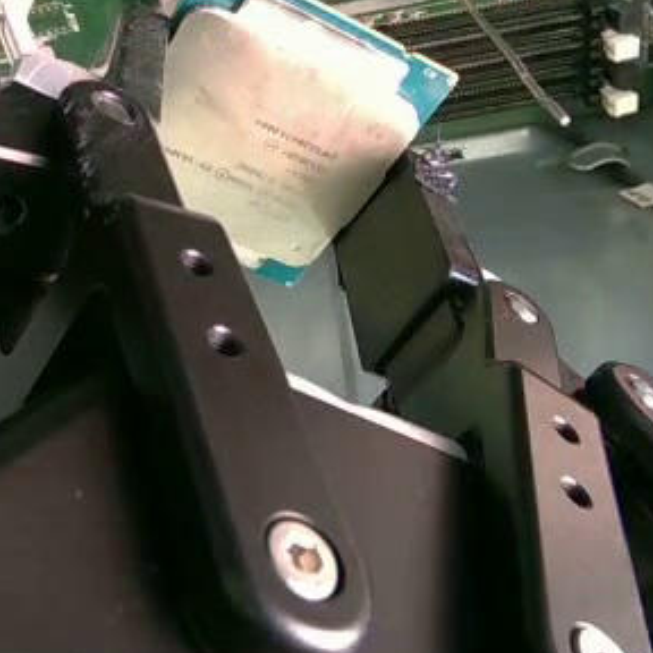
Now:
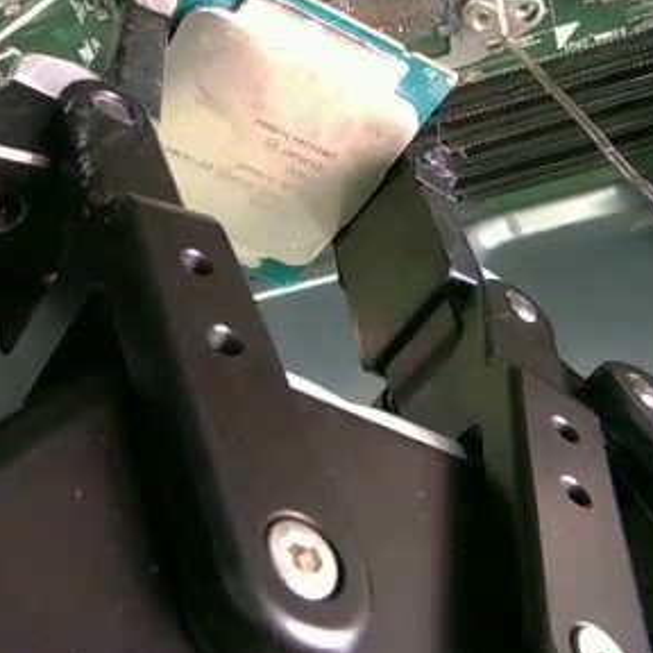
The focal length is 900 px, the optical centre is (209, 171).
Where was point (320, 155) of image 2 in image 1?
moved
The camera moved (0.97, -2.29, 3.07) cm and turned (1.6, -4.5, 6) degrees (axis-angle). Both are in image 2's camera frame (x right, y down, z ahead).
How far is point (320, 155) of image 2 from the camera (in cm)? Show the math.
Match in image 1: it moved, so can't triangulate
Depth: about 14.3 cm
